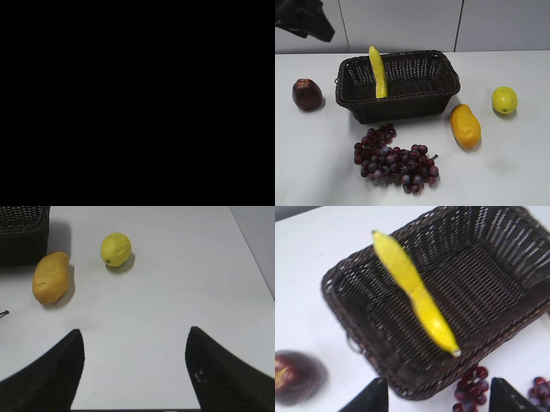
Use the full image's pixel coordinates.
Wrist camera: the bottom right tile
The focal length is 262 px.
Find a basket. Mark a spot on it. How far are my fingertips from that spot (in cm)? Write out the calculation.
Where the fingertips would meet: pixel (439, 397), depth: about 12.0 cm
Basket: pixel (368, 350), depth: about 29.1 cm
Forward = object depth - fingertip depth = 29.1 - 12.0 = 17.1 cm
Right of the fingertips: about -7.5 cm
Down from the fingertips: about -0.6 cm
Straight-line distance = sqrt(forward^2 + right^2 + down^2) = sqrt(17.1^2 + (-7.5)^2 + (-0.6)^2) = 18.7 cm
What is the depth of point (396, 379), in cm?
28.5
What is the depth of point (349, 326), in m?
0.30
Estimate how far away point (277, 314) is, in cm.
39.9
